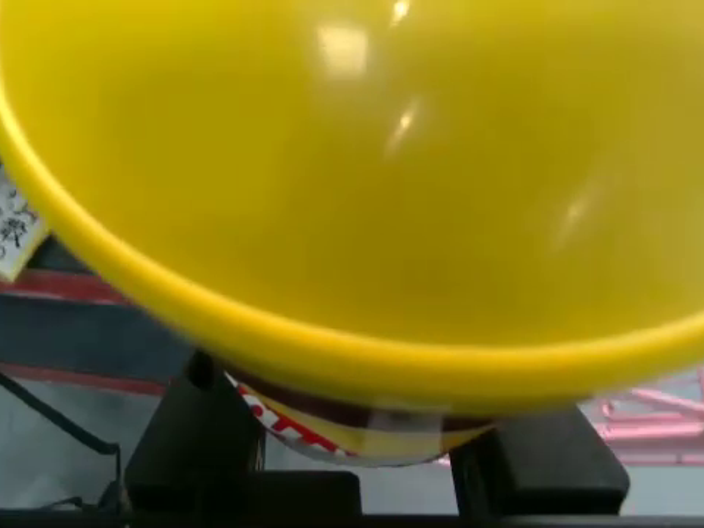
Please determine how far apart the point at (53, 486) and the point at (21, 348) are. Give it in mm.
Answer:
Roughly 283 mm.
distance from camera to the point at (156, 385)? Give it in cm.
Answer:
Roughly 91.2 cm.
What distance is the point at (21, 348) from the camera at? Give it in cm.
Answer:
Roughly 92.1 cm.
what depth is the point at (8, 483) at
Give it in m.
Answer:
Roughly 0.902 m.
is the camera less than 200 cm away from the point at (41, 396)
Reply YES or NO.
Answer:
YES.
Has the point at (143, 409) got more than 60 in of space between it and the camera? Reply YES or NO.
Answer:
NO.
